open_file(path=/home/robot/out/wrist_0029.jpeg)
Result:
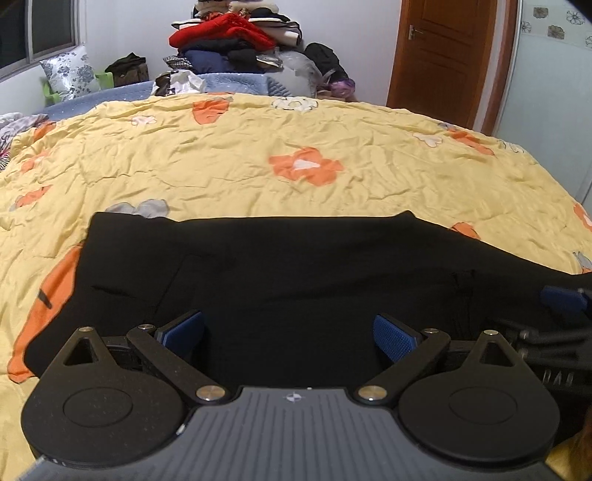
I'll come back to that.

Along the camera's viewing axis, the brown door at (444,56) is 166.5 centimetres out.
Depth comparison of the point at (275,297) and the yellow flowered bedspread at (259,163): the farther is the yellow flowered bedspread at (259,163).
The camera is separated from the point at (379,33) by 168.4 centimetres.
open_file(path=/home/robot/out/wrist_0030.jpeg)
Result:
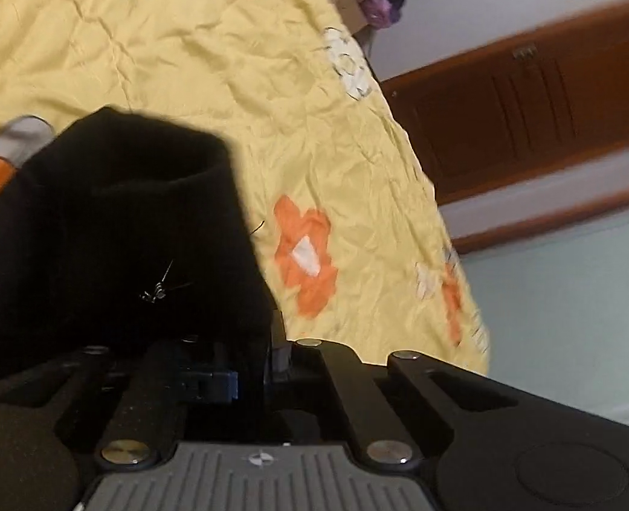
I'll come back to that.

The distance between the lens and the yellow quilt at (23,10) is 15.9 centimetres.
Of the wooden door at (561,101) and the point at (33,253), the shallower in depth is the point at (33,253).
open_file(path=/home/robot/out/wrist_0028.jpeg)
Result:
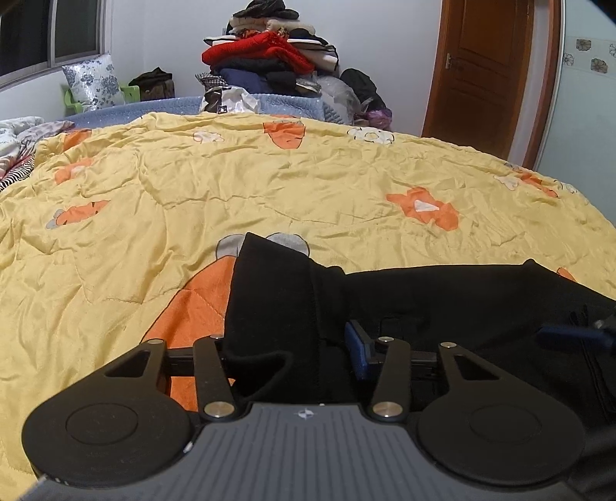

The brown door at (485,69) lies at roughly 165.9 centimetres from the camera.
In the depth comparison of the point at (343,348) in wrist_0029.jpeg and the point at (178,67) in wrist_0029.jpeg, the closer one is the point at (343,348) in wrist_0029.jpeg.
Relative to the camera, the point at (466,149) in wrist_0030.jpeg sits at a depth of 253.0 centimetres.
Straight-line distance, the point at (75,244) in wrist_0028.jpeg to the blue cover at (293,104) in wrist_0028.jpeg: 81.3 centimetres.
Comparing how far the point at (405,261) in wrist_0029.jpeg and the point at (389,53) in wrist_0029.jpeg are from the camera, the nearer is the point at (405,261) in wrist_0029.jpeg.
